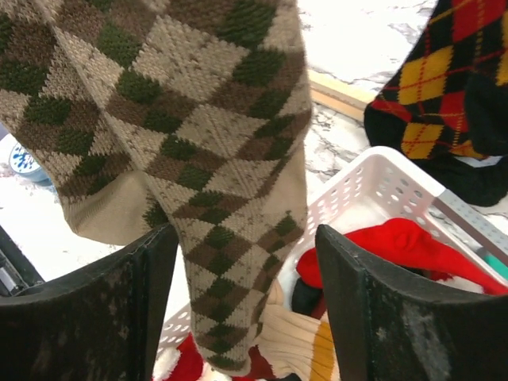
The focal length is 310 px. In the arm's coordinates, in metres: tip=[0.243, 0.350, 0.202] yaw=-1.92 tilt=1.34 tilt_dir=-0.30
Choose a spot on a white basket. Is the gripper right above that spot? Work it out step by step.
White basket: pixel (382, 186)
Where the gripper would land: (244, 233)
Offset right in the picture ≈ 0.098 m
Offset up in the picture ≈ 0.087 m
Picture right, in the arm's axes = (cos(yaw), sin(yaw)) = (cos(-1.92), sin(-1.92)) = (-0.342, -0.940)
Picture up, in the arm's axes = (-sin(yaw), cos(yaw)) = (0.940, -0.342)
Move = offset right * picture right + offset up * picture up = 0.098 * (-0.342, -0.940) + 0.087 * (0.940, -0.342) = (0.048, -0.122) m
New position = tip + move = (0.243, 0.350) + (0.048, -0.122) = (0.291, 0.228) m
Distance to move = sqrt(0.048^2 + (-0.122)^2) = 0.131 m
Lined up (within 0.02 m)? 0.131 >= 0.02, so no
